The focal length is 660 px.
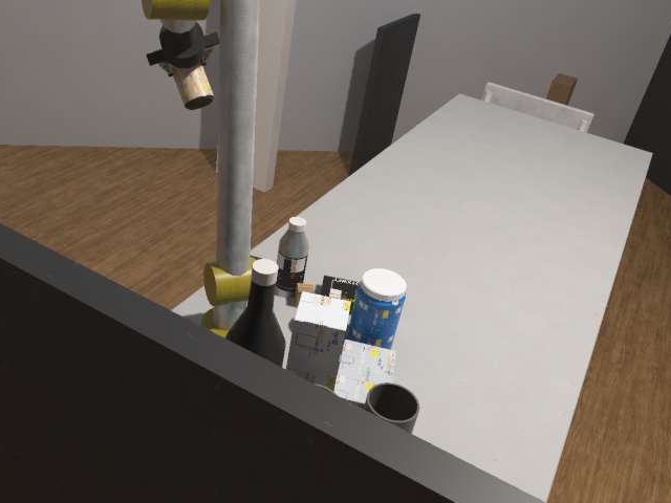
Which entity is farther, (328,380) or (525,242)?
(525,242)

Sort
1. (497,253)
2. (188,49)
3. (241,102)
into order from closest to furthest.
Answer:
(241,102) → (188,49) → (497,253)

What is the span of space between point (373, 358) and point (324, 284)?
227 millimetres

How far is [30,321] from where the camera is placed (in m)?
0.319

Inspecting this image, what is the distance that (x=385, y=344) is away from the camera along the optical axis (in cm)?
110.3

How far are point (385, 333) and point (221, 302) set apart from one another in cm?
27.2

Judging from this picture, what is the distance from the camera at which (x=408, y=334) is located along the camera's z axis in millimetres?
1186

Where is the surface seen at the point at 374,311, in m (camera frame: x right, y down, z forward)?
(0.062, 0.096, 1.061)

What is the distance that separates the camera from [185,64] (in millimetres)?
1020

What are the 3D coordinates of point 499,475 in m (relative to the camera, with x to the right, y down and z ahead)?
(0.233, 0.318, 0.955)

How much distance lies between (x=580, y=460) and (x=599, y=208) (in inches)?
36.52

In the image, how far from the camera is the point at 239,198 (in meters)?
0.958

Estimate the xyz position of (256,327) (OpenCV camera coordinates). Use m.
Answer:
(-0.094, 0.091, 0.787)

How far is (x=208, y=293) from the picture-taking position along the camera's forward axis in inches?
40.93

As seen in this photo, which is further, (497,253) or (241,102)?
(497,253)

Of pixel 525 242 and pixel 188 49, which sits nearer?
pixel 188 49

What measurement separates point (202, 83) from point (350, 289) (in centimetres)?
44.9

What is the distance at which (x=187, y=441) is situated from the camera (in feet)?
0.982

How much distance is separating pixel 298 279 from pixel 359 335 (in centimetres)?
17.2

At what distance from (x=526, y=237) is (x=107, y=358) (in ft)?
4.509

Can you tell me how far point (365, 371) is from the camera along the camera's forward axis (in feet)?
3.330

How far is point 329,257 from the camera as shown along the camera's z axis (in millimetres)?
1354

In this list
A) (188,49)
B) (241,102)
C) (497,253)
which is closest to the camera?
(241,102)
